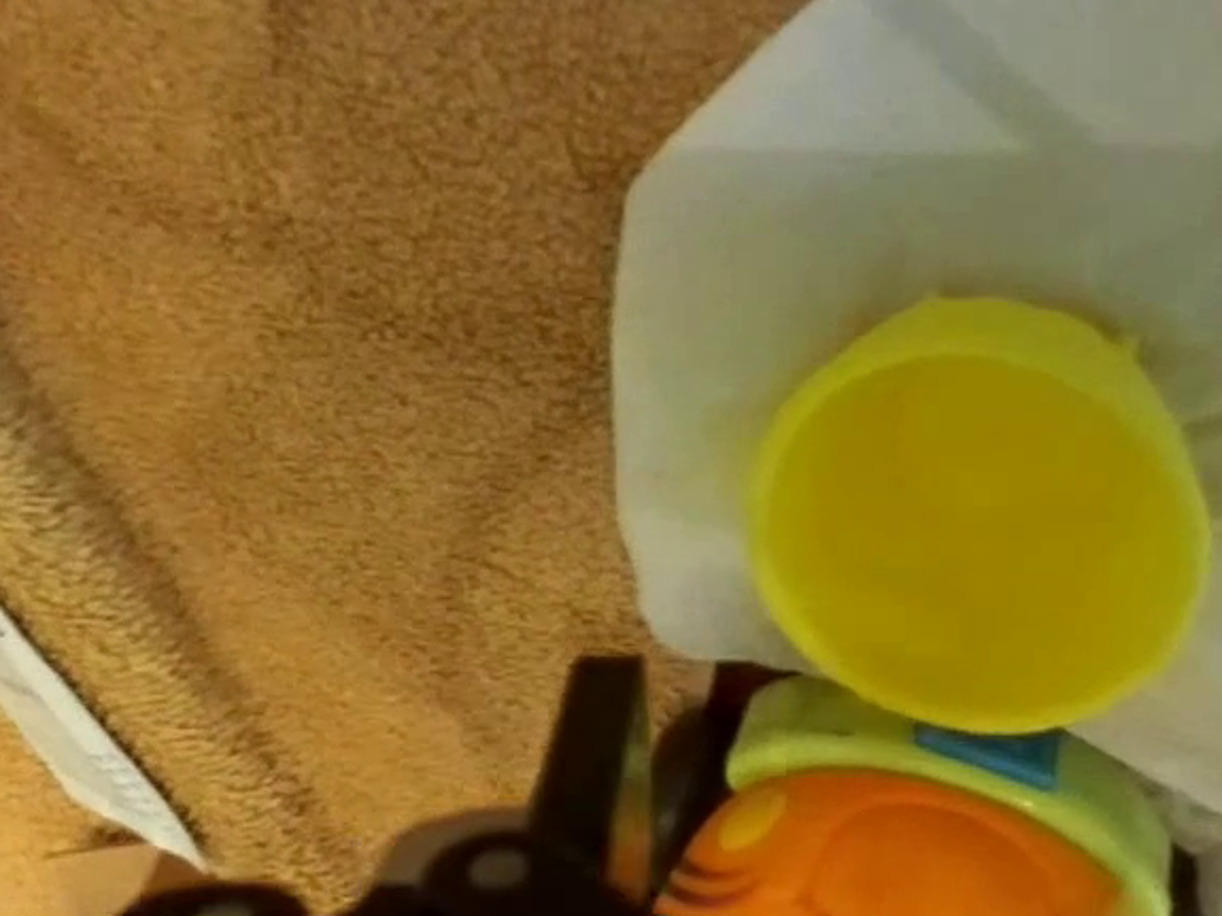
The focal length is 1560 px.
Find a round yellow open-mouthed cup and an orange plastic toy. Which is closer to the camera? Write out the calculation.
Round yellow open-mouthed cup: pixel (980, 519), depth ≈ 20.4 cm
Orange plastic toy: pixel (917, 904), depth ≈ 22.9 cm
Depths: 20.4 < 22.9
Closer: round yellow open-mouthed cup
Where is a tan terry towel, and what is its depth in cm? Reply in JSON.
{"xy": [324, 253], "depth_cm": 24.2}
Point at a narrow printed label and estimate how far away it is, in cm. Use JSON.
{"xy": [26, 681], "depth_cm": 28.3}
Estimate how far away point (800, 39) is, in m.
0.20
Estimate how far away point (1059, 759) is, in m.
0.24
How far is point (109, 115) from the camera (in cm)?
23.7
